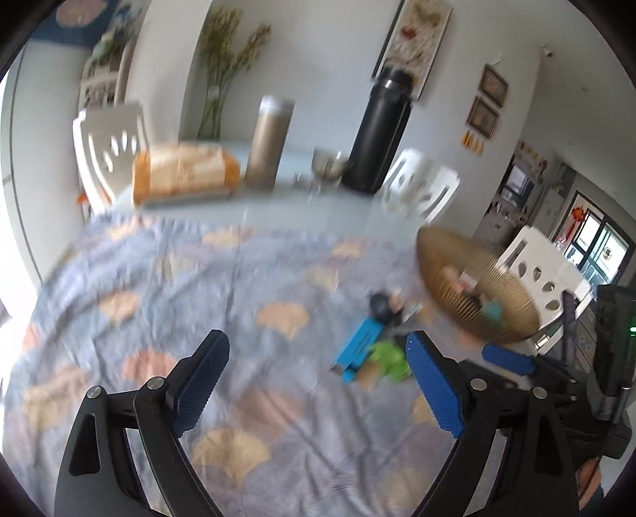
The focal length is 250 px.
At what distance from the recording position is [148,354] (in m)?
0.162

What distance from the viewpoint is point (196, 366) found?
8.1cm

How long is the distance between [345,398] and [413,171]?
0.945m

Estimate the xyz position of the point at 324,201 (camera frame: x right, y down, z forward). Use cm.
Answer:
(2.0, -14.5, 53.8)

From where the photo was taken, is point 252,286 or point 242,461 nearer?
point 242,461

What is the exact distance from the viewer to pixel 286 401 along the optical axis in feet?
0.575

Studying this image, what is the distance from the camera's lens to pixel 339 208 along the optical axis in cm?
53.0

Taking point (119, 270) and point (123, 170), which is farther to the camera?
point (123, 170)

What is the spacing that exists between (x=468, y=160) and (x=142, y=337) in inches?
64.32

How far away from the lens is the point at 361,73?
2.576 ft

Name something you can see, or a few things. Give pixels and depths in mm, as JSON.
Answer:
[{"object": "blue box", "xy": [360, 346], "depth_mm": 229}]

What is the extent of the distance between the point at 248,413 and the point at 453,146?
1.478 m

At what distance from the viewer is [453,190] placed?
71.3cm

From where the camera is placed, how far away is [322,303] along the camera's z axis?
0.280m

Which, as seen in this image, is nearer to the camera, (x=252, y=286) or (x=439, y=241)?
(x=252, y=286)

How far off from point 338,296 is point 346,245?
127 millimetres

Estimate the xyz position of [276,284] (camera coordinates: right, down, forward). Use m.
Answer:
(-0.044, 0.022, 0.280)

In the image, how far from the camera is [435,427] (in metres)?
0.179
